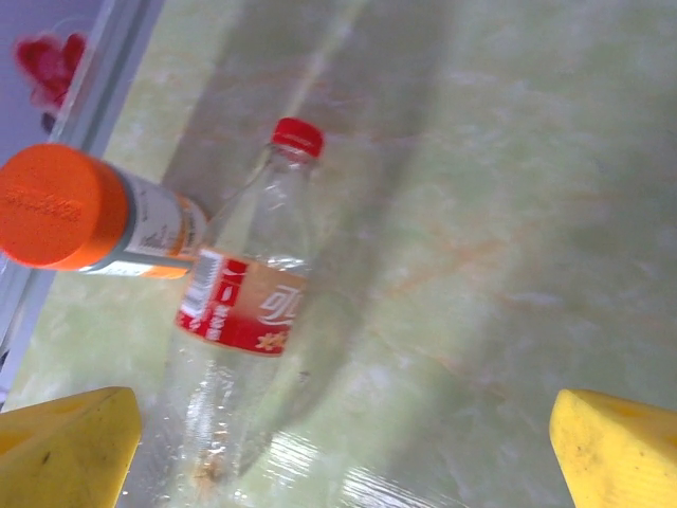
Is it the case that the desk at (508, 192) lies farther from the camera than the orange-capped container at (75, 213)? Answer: Yes
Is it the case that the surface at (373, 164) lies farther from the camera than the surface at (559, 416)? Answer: Yes
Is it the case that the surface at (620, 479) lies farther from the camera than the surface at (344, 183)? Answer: No
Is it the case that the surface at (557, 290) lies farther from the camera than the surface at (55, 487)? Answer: Yes
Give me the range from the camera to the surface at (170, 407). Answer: 21.1 cm
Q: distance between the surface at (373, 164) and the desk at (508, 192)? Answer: 8.3 cm
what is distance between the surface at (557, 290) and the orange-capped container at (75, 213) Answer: 24.9 cm
